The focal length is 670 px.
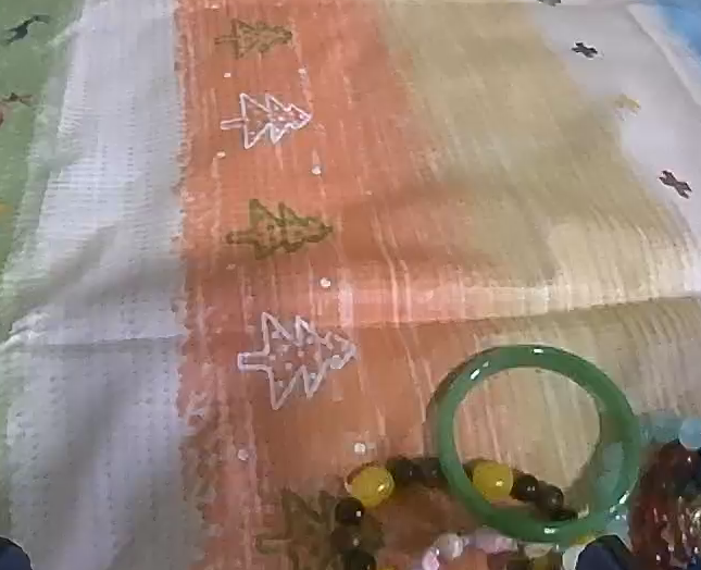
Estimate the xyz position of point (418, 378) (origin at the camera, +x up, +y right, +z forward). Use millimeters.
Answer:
(-33, 25, 238)

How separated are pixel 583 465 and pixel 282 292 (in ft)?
0.422

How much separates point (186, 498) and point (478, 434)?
0.102m

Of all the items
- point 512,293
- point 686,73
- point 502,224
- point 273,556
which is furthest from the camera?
point 686,73

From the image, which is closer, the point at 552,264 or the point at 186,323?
the point at 186,323

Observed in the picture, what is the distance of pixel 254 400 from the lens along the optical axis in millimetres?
228

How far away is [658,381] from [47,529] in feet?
0.752

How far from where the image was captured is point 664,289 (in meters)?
0.264

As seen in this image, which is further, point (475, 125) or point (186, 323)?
point (475, 125)

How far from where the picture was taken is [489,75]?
1.124 feet

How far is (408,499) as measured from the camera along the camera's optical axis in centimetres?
21.2

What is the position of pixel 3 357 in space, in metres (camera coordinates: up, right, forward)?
(-0.025, -0.130, 0.227)

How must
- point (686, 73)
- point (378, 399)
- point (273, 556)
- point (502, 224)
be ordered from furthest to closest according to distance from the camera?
point (686, 73) > point (502, 224) > point (378, 399) > point (273, 556)

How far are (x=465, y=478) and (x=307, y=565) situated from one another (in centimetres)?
6.0

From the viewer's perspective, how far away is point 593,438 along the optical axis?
22.6 centimetres

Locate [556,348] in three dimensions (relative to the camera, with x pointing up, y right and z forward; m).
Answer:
(-0.023, 0.079, 0.246)

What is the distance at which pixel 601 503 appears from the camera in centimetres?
21.0

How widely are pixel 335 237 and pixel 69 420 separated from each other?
0.127 meters

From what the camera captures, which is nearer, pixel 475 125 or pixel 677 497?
pixel 677 497

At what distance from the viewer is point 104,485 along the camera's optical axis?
204 mm

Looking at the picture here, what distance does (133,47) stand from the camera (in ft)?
1.138

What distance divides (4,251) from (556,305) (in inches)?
9.15

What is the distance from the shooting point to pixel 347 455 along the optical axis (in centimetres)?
21.9
